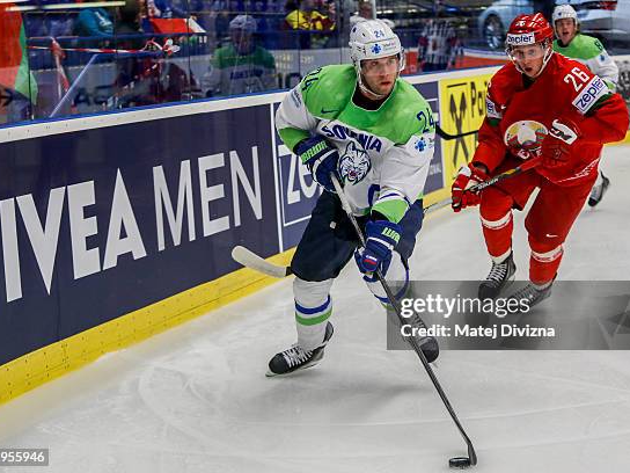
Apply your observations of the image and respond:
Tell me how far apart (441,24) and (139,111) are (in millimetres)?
8546

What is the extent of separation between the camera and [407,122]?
696cm

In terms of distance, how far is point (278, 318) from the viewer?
9430 mm

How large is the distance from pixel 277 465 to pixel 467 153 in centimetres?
955

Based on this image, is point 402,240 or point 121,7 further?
point 121,7

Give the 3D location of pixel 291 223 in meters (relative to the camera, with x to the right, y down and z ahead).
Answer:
(-0.12, -0.07, 11.03)

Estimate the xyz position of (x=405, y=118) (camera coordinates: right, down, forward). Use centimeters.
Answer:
(30, -38, 697)

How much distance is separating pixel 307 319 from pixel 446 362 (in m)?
0.71

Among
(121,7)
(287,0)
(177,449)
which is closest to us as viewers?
(177,449)

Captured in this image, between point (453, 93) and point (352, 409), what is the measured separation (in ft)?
26.6

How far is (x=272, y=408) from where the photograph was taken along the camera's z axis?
7141 millimetres

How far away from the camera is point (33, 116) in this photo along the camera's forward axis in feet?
26.3

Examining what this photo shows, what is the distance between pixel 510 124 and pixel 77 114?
1860mm

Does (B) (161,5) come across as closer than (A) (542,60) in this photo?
No

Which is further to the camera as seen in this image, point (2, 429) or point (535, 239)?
point (535, 239)

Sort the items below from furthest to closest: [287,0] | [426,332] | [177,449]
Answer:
[287,0]
[426,332]
[177,449]

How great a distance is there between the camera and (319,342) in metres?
7.87

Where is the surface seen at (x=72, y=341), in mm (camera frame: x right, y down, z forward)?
(-897, 387, 7898)

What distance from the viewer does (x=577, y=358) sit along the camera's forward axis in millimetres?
8106

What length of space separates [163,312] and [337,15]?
4.74 meters

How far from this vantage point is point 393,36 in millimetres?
6851

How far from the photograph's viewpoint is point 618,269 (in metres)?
10.7

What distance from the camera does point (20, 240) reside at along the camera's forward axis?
23.9ft
